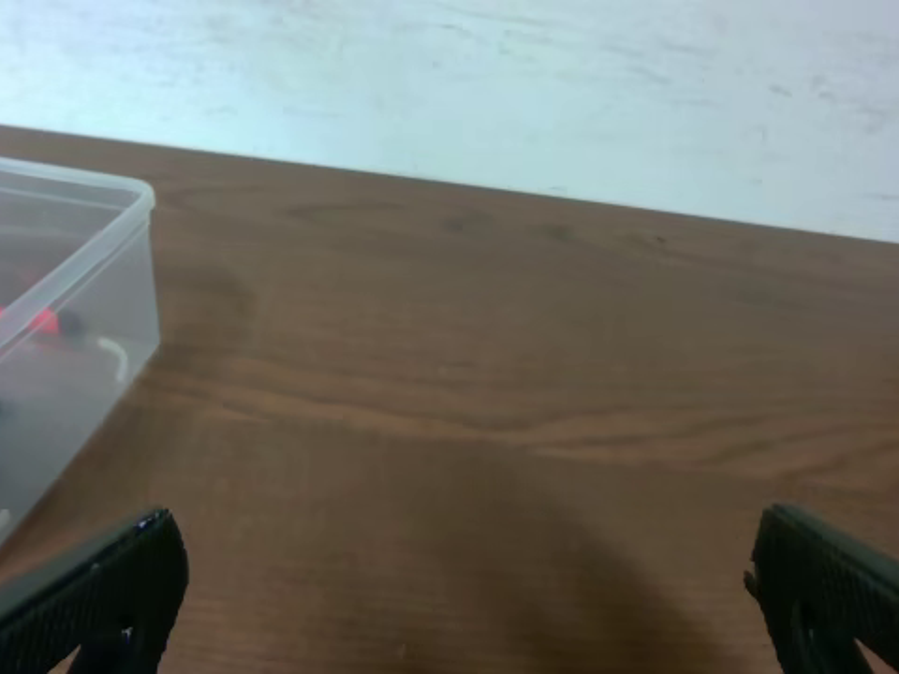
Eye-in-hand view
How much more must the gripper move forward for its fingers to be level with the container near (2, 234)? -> approximately 25.5 cm
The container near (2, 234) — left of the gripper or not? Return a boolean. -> true
